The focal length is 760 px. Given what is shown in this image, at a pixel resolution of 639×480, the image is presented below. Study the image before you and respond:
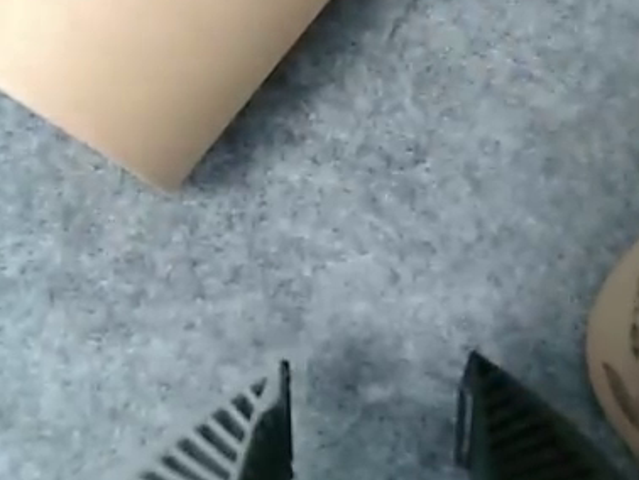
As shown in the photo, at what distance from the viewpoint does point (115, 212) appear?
14.5cm

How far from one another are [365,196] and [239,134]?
1.07 inches

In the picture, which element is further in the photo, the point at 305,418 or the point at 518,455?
the point at 305,418

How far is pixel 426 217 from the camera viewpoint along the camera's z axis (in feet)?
0.469

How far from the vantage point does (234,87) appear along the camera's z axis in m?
0.124

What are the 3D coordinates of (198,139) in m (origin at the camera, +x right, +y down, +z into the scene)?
(-0.020, -0.016, 0.125)

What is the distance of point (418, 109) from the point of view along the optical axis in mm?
148

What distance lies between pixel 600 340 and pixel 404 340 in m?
0.034

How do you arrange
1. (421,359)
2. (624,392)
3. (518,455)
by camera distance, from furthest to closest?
(421,359) → (624,392) → (518,455)

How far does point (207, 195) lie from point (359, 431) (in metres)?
0.052

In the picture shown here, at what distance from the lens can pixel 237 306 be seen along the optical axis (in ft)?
0.461

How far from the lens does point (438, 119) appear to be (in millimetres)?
147

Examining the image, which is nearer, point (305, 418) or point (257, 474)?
point (257, 474)

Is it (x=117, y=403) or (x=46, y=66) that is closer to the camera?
(x=46, y=66)

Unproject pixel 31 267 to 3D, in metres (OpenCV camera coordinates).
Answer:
(-0.053, 0.005, 0.143)

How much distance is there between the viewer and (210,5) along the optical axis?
11.3cm

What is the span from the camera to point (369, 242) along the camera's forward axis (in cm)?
14.2

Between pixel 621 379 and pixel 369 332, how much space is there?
44 millimetres

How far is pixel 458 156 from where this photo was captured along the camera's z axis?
0.146m

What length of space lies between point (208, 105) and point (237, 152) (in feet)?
0.082

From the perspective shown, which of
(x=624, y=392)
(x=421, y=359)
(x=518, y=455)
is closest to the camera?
(x=518, y=455)

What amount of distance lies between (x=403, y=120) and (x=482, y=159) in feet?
0.056

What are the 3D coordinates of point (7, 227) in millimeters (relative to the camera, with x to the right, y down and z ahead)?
(-57, -2, 145)
